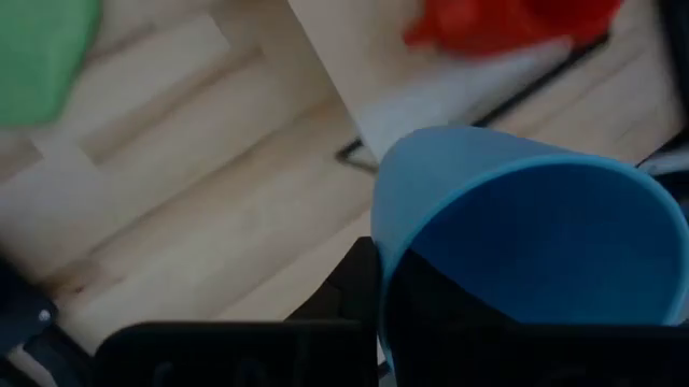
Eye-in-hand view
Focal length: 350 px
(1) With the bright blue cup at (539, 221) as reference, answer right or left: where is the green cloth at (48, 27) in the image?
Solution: left
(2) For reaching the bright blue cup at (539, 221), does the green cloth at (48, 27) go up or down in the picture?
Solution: down
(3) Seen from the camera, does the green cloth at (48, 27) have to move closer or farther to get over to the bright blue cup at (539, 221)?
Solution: closer
